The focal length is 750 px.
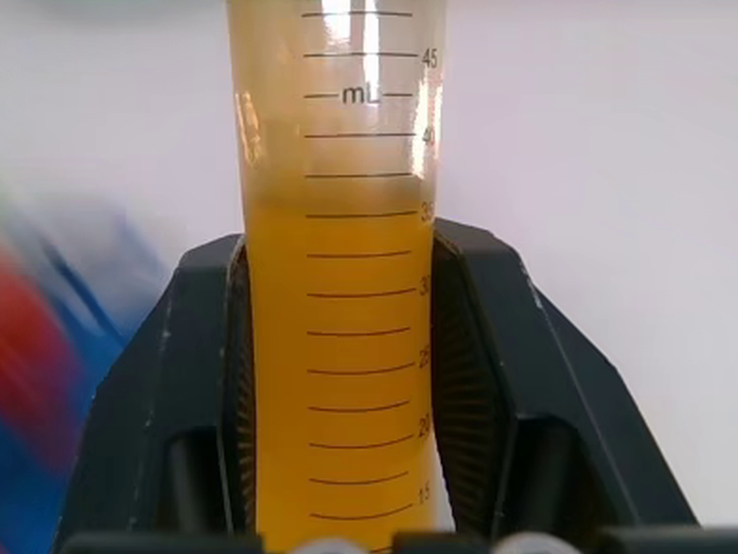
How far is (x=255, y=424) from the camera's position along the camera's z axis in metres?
0.092

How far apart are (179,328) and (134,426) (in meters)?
0.013

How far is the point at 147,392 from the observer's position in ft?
0.219

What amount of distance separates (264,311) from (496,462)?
34 mm

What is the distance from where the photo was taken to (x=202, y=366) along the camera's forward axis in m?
0.069

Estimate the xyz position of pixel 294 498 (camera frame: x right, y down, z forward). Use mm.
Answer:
(-10, 28, 95)

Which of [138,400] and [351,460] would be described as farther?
[351,460]

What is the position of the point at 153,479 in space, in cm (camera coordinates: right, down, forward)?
(-1.8, 1.7, 6.0)

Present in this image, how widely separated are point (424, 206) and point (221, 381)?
0.035 m

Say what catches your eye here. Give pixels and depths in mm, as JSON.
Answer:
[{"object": "upright yellow-orange tube", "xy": [334, 247], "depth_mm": 86}]

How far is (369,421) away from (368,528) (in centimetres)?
1.5

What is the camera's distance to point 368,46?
8.1cm

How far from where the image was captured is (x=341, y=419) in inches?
3.59

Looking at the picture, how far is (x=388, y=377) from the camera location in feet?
0.300

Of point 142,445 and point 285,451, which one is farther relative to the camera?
point 285,451

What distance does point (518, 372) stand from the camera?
0.234 feet

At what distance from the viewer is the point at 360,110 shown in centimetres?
8.2

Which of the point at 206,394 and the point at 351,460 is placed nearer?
the point at 206,394
